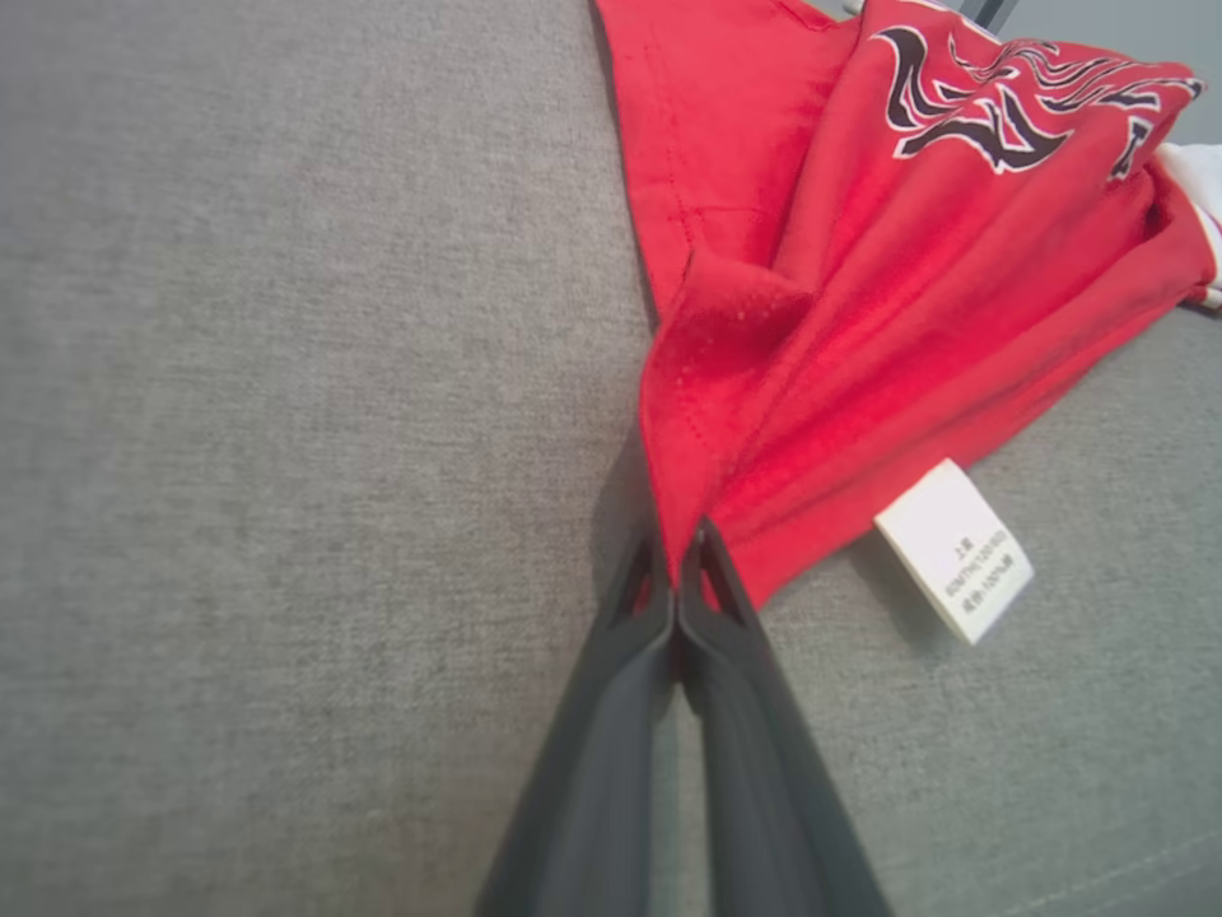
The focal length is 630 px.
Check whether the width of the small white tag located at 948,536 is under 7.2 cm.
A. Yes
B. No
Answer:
A. Yes
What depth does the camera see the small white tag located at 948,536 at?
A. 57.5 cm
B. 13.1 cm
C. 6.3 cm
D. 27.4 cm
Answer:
B. 13.1 cm
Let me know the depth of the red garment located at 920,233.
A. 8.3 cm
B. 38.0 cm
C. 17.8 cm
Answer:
C. 17.8 cm
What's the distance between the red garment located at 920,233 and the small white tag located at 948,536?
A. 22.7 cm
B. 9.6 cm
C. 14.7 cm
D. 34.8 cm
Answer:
B. 9.6 cm
